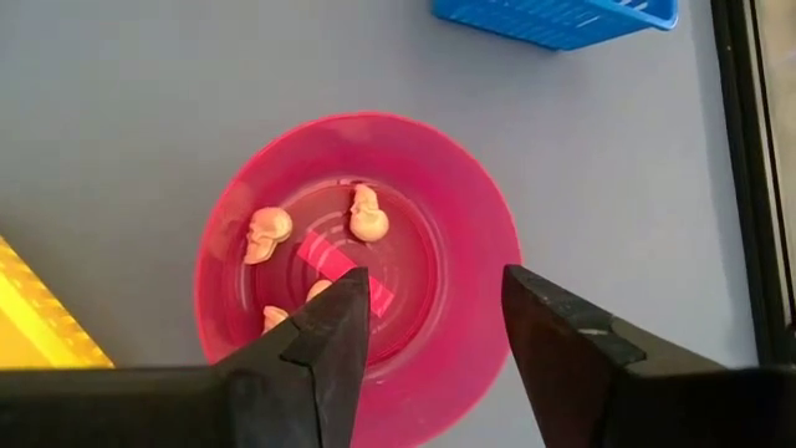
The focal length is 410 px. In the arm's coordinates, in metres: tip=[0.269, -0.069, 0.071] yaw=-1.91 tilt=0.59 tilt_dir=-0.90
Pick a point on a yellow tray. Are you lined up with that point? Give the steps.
Yellow tray: pixel (45, 341)
Where the gripper would land: (364, 286)
Offset right in the picture ≈ -0.094 m
Offset up in the picture ≈ -0.011 m
Picture right, in the arm's axes = (cos(yaw), sin(yaw)) = (cos(-1.91), sin(-1.91)) = (-0.333, -0.943)
Picture up, in the arm's axes = (-sin(yaw), cos(yaw)) = (0.943, -0.333)
Move = offset right · picture right + offset up · picture up = -0.094 · (-0.333, -0.943) + (-0.011) · (0.943, -0.333) = (0.021, 0.092) m
New position = tip + move = (0.269, -0.069) + (0.021, 0.092) = (0.290, 0.023) m
Length of the move = √(0.021² + 0.092²) = 0.094 m
Lined up (within 0.02 m)? 0.094 ≥ 0.02, so no
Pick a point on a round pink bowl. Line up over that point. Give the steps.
Round pink bowl: pixel (438, 352)
Where the gripper would land: (364, 286)
Offset right in the picture ≈ 0.032 m
Offset up in the picture ≈ -0.029 m
Picture right, in the arm's axes = (cos(yaw), sin(yaw)) = (cos(-1.91), sin(-1.91)) = (-0.333, -0.943)
Picture up, in the arm's axes = (-sin(yaw), cos(yaw)) = (0.943, -0.333)
Move = offset right · picture right + offset up · picture up = 0.032 · (-0.333, -0.943) + (-0.029) · (0.943, -0.333) = (-0.038, -0.021) m
New position = tip + move = (0.269, -0.069) + (-0.038, -0.021) = (0.231, -0.090) m
Length of the move = √((-0.038)² + (-0.021)²) = 0.043 m
Lined up before the move (within 0.02 m)? 0.043 ≥ 0.02, so no
